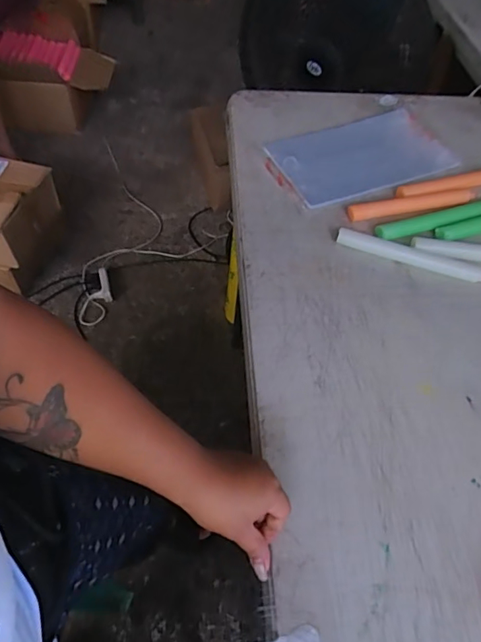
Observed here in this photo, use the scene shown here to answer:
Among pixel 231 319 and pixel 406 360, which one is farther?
pixel 231 319

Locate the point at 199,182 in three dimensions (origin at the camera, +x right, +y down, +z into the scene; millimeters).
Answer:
(-151, -509, 1806)

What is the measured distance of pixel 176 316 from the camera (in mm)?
1491

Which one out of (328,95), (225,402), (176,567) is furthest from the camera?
(225,402)

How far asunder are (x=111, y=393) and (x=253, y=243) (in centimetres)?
37.3

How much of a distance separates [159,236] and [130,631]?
1163 mm

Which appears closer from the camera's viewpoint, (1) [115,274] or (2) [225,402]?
(2) [225,402]

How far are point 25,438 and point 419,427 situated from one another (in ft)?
1.269

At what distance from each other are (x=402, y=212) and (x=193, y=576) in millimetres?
895

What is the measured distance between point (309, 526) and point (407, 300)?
31.0 cm

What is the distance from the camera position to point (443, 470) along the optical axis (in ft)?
1.613

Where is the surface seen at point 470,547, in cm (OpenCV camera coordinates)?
(21.5, 21.2, 45.5)

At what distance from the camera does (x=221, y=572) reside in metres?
1.086

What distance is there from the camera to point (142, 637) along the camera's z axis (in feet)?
3.337

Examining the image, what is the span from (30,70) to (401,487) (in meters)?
1.946

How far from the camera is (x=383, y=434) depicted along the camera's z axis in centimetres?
50.9

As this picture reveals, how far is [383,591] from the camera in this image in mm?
427

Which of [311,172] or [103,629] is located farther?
[103,629]

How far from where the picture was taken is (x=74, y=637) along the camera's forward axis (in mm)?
942

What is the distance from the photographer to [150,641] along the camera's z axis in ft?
3.316

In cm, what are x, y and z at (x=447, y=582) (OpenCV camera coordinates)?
(18.5, 23.5, 43.5)

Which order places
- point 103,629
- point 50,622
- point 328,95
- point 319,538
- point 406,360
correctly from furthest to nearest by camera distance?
point 103,629 > point 328,95 > point 406,360 > point 319,538 > point 50,622

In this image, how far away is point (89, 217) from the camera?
1732 mm
